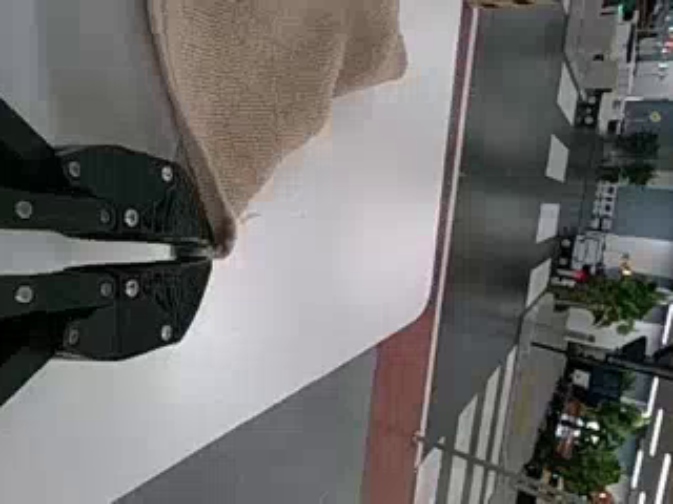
depth excess of the spot at 474,70 over the spot at 356,387: 0.76 m
the spot at 623,70 depth value: 7.82 m
the spot at 535,141 distance from lens: 5.09 m
